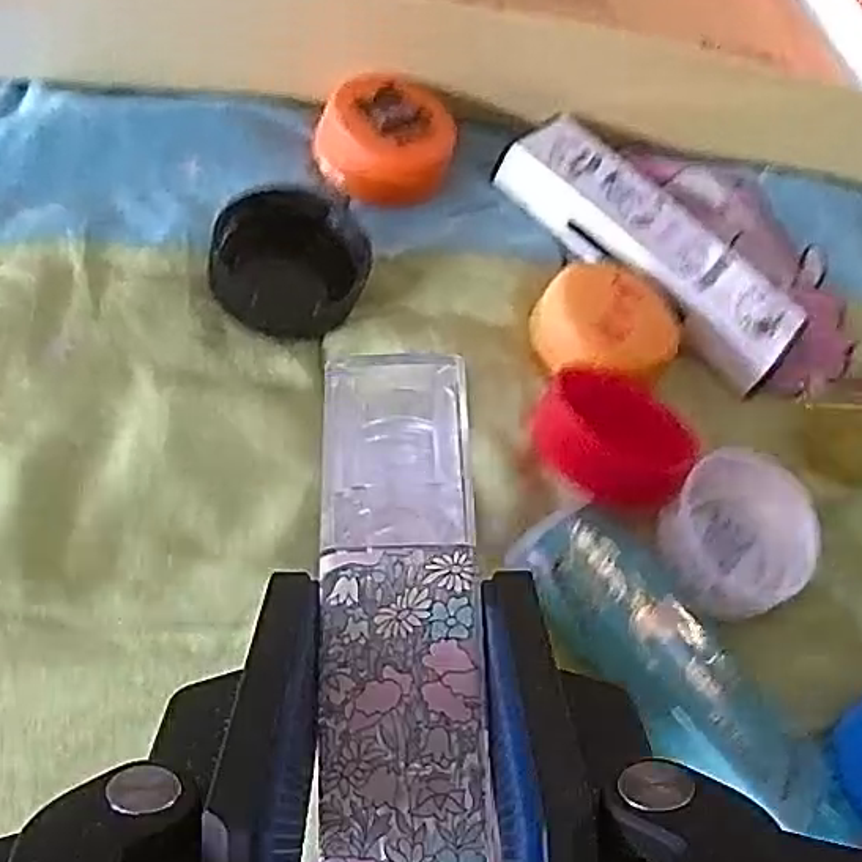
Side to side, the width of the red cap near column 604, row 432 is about 1.2 inches.
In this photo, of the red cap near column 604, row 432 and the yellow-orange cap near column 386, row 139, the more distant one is the yellow-orange cap.
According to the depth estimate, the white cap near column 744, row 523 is 6.9 inches from the camera.
